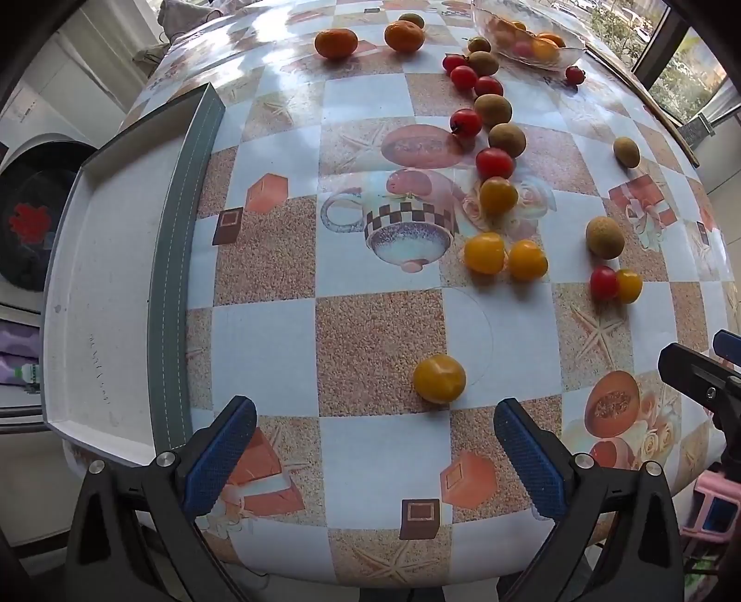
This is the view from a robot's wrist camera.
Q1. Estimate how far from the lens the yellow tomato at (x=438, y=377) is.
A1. 4.7 in.

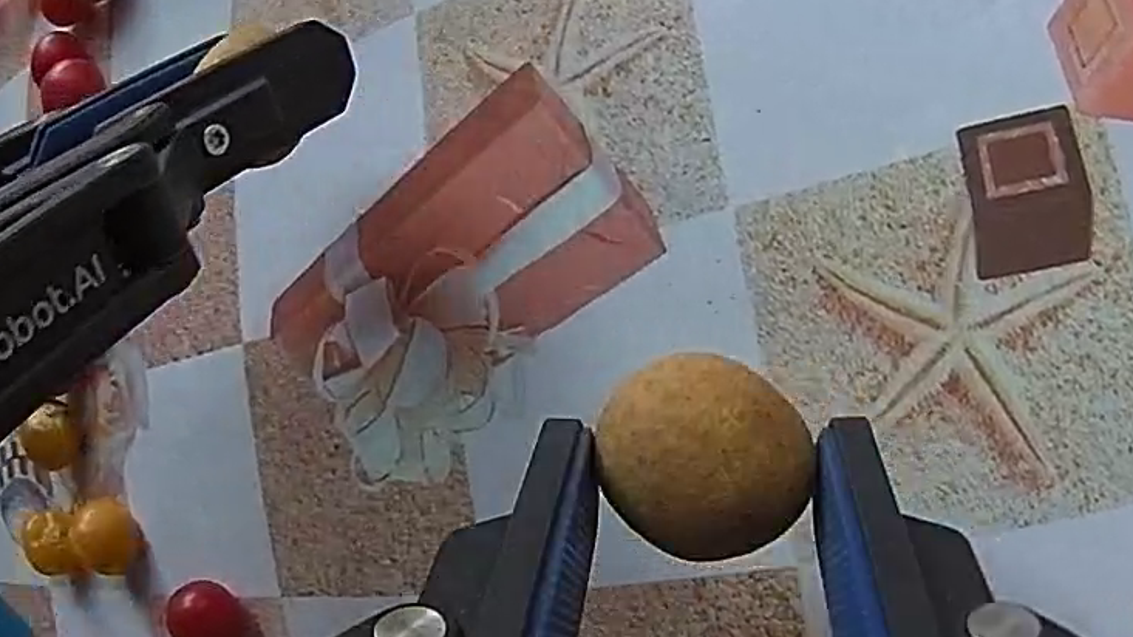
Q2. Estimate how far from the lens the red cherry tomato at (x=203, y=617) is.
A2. 7.7 in.

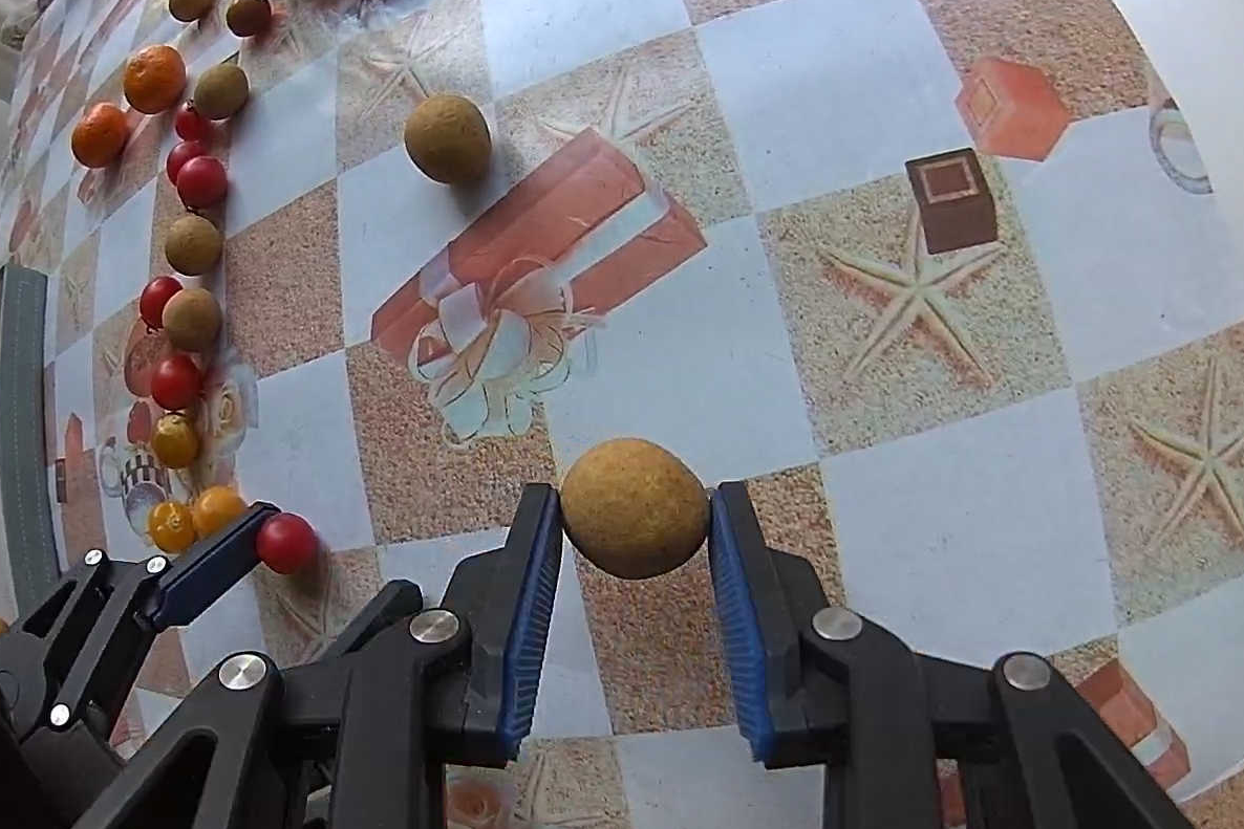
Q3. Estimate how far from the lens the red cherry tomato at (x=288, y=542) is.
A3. 6.9 in.

